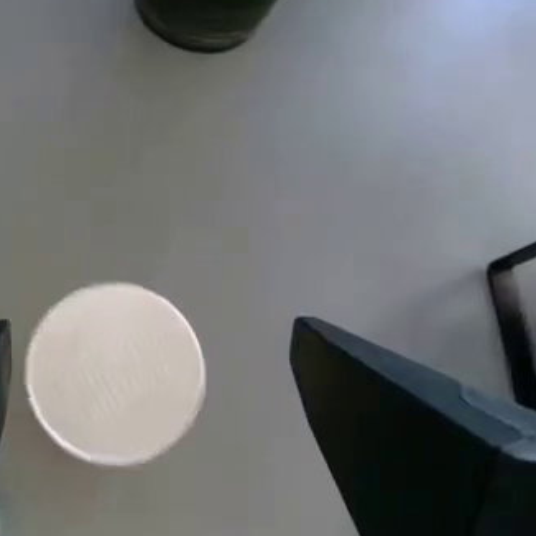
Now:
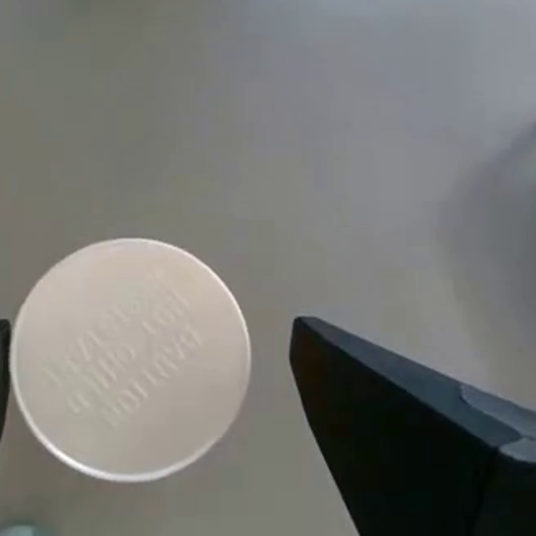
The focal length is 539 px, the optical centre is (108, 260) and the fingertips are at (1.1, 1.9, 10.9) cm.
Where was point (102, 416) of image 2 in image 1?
[89, 411]
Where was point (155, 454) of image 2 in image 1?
[127, 444]
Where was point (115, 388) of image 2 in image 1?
[101, 392]
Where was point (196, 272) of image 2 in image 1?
[171, 316]
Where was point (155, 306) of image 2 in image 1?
[139, 335]
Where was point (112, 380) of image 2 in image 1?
[99, 386]
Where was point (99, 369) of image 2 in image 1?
[91, 376]
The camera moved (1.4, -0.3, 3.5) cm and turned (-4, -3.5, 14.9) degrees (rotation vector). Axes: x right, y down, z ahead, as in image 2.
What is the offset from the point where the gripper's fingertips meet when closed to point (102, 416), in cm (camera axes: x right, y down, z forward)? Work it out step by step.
Match in image 1: (89, 411)
Lens distortion: small
Corrected for the turn = (89, 411) rotated by (4, 3.5, -14.9) degrees = (156, 367)
Shift in x = 156 − 102 = 54 px
Pixels from centre = 156 − 108 = 48 px
Depth = (focal length × move right − pixels from centre × move ahead) / shift = (539 × 1.4 − 48 × 3.5) / 54 = (754.6 − 168) / 54 = 586.6 / 54 = 10.9 cm
Right of the camera = (x − centre x) × depth / focal length = (102 − 108) × 10.9 / 539 = -0.1 cm
Down from the camera = (y − centre y) × depth / focal length = (416 − 260) × 10.9 / 539 = 3.2 cm
Offset = (right, down, depth) − fingertips = (-0.1, 3.2, 10.9) − (1.1, 1.9, 10.9) = (-1.2, 1.3, 0.0) cm
Would the fingertips close on that exact spot? maybe
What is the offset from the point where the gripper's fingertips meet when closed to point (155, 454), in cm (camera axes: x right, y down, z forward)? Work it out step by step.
Match in image 1: (127, 444)
Lens distortion: small
Corrected for the turn = (127, 444) rotated by (4, 3.5, -14.9) degrees = (200, 389)
Shift in y = 389 − 454 = -65 px
Pixels from centre = 389 − 260 = 129 px
Depth = (focal length × move down − pixels from centre × move ahead) / shift = (539 × (-0.3) − 129 × 3.5) / (-65) = (-161.7 − 451.5) / (-65) = -613.2 / (-65) = 9.4 cm
Right of the camera = (x − centre x) × depth / focal length = (155 − 108) × 9.4 / 539 = 0.8 cm
Down from the camera = (y − centre y) × depth / focal length = (454 − 260) × 9.4 / 539 = 3.4 cm
Offset = (right, down, depth) − fingertips = (0.8, 3.4, 9.4) − (1.1, 1.9, 10.9) = (-0.3, 1.5, -1.5) cm
Would the fingertips close on that exact spot? yes
